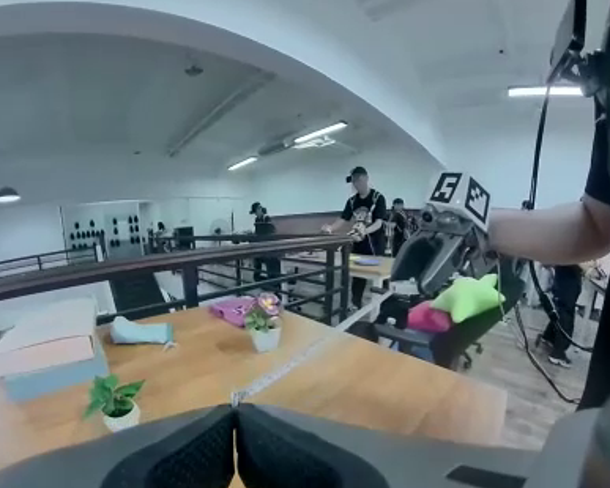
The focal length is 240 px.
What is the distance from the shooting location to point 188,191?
5516 millimetres

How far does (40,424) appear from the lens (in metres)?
0.170

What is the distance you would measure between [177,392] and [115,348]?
298 millimetres

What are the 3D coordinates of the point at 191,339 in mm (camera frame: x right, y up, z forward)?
(-327, -281, 610)

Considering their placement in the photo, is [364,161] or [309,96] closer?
[309,96]

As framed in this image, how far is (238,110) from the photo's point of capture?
4.239 meters

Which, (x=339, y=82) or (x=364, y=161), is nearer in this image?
(x=339, y=82)

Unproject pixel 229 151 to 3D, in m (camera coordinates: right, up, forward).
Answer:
(-1.835, 2.457, 5.946)

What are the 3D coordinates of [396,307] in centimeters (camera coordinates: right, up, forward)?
(50.8, -32.9, 130.2)

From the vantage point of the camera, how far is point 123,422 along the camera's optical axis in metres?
0.229

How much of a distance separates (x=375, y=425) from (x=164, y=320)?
747 mm

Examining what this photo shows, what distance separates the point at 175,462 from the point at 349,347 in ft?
2.171

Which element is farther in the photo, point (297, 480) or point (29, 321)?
point (29, 321)

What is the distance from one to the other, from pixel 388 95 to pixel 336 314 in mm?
2255

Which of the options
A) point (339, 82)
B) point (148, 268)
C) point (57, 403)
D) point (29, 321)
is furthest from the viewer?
point (339, 82)

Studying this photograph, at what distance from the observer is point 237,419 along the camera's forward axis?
83 mm

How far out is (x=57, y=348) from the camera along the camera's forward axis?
28.1cm

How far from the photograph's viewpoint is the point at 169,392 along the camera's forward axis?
363 mm

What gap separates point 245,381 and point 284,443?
1.500ft

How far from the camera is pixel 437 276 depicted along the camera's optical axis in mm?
333

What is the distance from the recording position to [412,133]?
2.885 meters

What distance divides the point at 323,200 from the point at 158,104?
4.079 m

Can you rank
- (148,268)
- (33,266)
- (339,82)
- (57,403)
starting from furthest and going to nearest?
1. (33,266)
2. (339,82)
3. (148,268)
4. (57,403)
